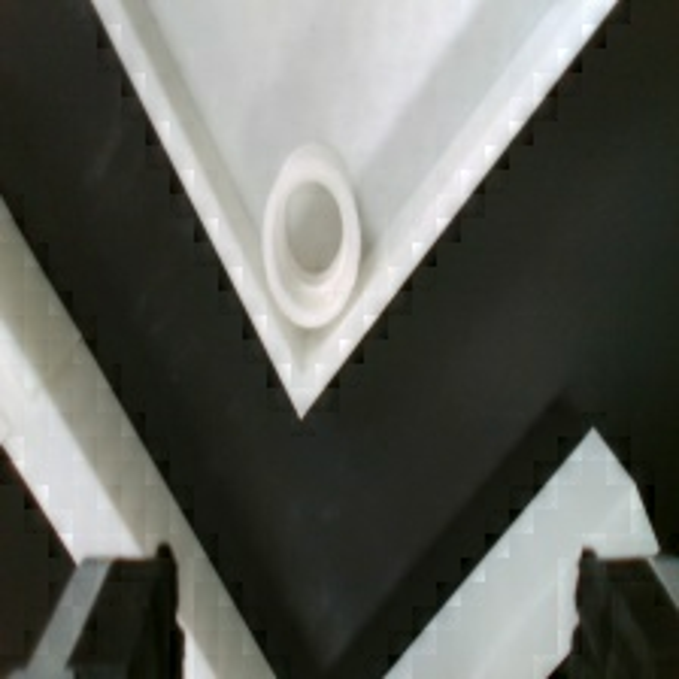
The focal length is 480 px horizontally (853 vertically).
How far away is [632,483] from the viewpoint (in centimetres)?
19.0

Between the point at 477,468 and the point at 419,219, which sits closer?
the point at 419,219

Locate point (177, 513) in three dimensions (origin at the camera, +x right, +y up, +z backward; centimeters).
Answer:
(-6.7, -4.0, -19.2)

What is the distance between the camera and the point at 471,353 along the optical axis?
7.79 inches

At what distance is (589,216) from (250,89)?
0.440 feet

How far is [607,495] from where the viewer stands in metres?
0.192

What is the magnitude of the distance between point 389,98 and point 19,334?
0.465 feet

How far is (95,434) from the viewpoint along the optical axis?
6.92 inches

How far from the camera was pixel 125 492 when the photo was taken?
0.176 m

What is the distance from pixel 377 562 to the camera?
0.213m

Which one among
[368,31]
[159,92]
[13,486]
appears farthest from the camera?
[13,486]

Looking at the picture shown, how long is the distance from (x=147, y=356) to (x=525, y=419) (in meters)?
0.158

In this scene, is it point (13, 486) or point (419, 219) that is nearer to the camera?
point (419, 219)

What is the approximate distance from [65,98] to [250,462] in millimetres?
104

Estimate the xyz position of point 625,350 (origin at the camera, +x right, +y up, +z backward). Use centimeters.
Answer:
(11.7, -0.4, -20.0)

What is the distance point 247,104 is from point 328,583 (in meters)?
0.120

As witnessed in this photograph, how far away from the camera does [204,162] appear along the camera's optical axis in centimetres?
16.0

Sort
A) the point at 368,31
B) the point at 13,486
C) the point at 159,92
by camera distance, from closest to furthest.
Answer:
the point at 159,92 < the point at 368,31 < the point at 13,486

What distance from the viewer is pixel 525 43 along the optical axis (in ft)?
0.573

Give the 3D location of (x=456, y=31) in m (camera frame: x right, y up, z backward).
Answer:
(0.041, 0.062, -0.174)

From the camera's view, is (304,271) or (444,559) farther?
(444,559)

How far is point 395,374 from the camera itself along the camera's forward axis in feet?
0.651

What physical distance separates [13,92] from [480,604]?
212mm
